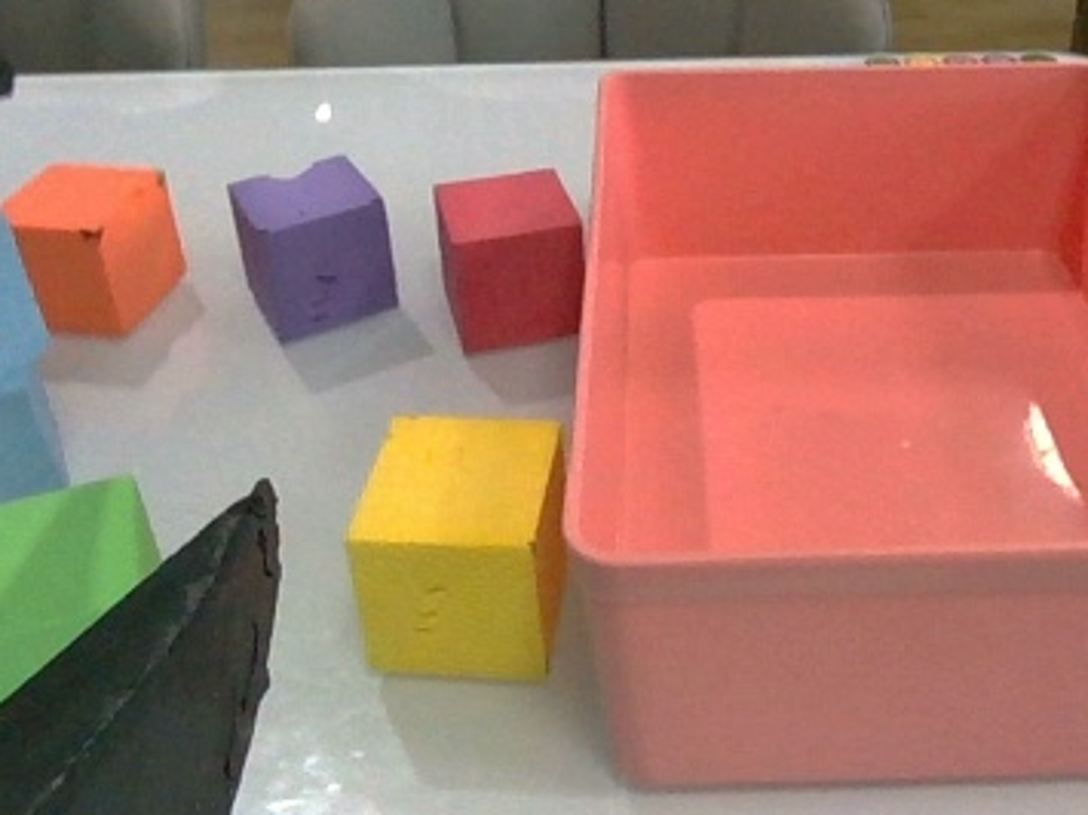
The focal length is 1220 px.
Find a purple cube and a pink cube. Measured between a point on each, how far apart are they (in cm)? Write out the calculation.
Purple cube: at (317, 255), depth ≈ 56.9 cm
Pink cube: at (507, 231), depth ≈ 54.8 cm
Gap across the image ≈ 9.2 cm
Depth gap = 56.9 − 54.8 = 2.1 cm
Distance = √(gap across the image² + depth gap²) = √(9.2² + 2.1²) = 9.4 cm
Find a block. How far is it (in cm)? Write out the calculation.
Pixel: (455, 531)
Edge pixels: (452, 674), (461, 419)
Span in pixels = √((461 − 452)² + (674 − 419)²) = 255 px
Physical span ≈ 8.4 cm
Distance from the camera = focal length × physical span ÷ span in pixels = 1220 × 8.4 ÷ 255 = 40.2 cm
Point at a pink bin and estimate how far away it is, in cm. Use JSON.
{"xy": [957, 415], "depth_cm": 52.7}
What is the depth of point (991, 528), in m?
0.47
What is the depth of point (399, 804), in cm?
37.2
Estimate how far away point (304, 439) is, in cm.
52.2
